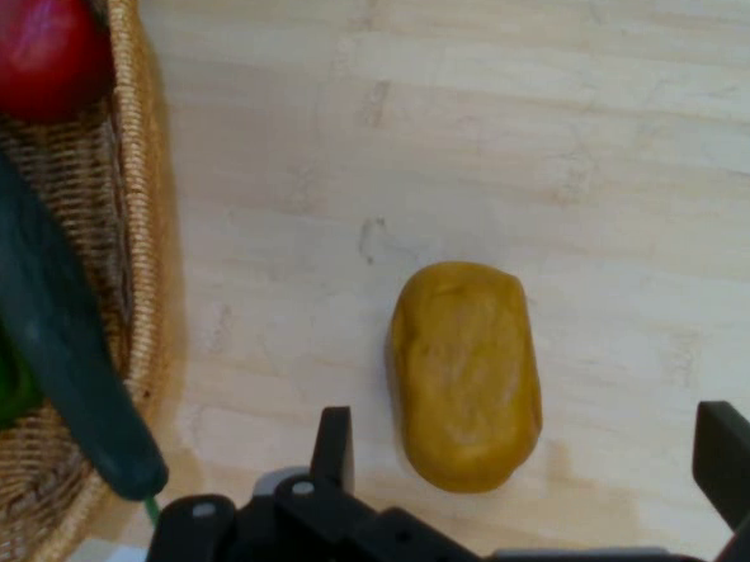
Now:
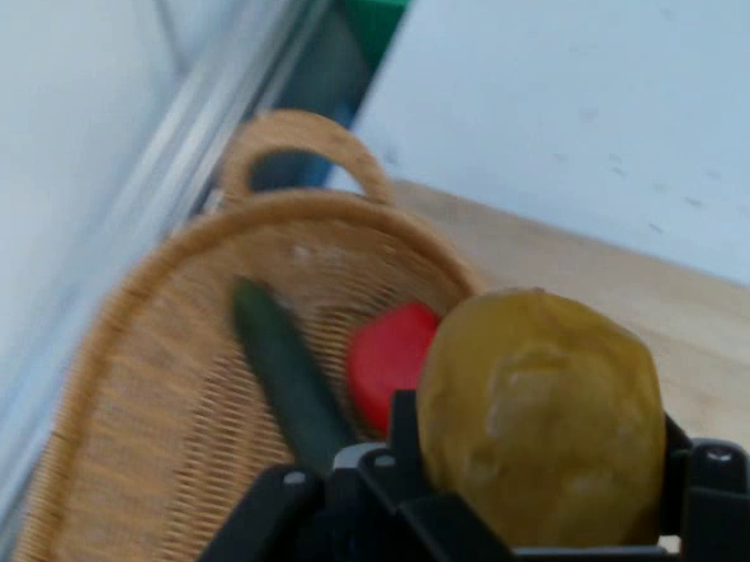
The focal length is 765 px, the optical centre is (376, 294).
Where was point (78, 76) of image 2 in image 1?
out of view
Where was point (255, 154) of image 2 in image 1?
out of view
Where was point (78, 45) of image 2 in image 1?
out of view
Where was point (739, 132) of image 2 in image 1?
out of view
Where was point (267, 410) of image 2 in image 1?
out of view
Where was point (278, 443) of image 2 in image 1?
out of view
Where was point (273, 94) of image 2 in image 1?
out of view
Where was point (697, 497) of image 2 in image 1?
on the gripper
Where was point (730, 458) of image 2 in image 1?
on the gripper
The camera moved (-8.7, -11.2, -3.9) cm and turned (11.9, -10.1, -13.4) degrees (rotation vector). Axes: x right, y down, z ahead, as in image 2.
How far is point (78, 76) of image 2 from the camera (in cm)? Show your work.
Match in image 1: out of view, so can't triangulate
Estimated depth ≈ 63.0 cm
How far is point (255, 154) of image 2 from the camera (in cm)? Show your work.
Match in image 1: out of view, so can't triangulate
Estimated depth ≈ 45.6 cm
